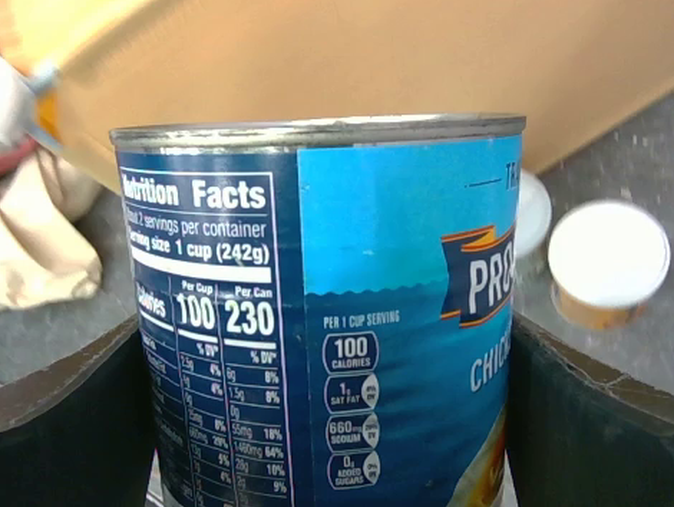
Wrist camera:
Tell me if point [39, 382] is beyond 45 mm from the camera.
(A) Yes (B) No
(A) Yes
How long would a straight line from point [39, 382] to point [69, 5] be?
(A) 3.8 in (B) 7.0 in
(B) 7.0 in
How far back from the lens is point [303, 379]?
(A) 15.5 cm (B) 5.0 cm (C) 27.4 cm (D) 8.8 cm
(D) 8.8 cm
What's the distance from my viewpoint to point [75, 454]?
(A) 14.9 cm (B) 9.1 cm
(B) 9.1 cm
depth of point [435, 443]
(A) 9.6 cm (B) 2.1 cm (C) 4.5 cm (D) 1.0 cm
(A) 9.6 cm
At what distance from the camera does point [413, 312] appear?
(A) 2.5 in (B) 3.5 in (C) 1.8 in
(B) 3.5 in
